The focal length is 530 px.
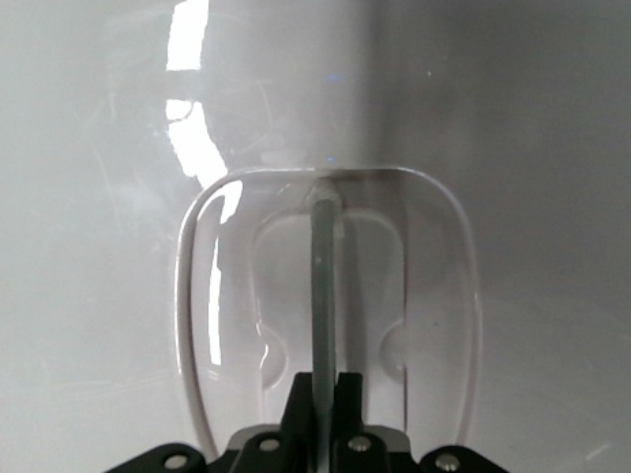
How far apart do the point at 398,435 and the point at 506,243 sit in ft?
0.234

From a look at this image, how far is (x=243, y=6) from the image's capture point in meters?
0.151

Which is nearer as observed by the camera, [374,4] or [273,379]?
[374,4]

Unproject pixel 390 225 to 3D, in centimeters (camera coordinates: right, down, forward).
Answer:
(2.4, -0.4, 16.7)

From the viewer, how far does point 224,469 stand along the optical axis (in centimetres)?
12.1

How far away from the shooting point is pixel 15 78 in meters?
0.159

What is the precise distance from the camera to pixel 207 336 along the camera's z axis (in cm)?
18.1

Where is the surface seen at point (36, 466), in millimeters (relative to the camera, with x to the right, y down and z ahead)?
(-96, 80, 195)

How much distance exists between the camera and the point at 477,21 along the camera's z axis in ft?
0.489

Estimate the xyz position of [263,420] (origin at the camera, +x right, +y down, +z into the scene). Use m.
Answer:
(-0.017, 0.063, 0.188)

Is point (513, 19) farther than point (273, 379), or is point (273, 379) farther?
point (273, 379)

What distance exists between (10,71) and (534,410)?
0.201 metres

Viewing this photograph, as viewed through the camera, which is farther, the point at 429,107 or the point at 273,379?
the point at 273,379

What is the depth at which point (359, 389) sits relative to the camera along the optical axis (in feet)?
0.498

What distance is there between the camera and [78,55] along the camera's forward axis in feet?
0.514

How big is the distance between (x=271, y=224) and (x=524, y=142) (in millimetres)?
83

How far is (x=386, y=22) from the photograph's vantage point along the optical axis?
15.0 centimetres

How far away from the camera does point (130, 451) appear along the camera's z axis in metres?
0.192

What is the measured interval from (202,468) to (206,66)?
10.7 centimetres

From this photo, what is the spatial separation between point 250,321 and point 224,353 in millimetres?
15

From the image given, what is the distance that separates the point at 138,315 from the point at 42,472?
0.228ft
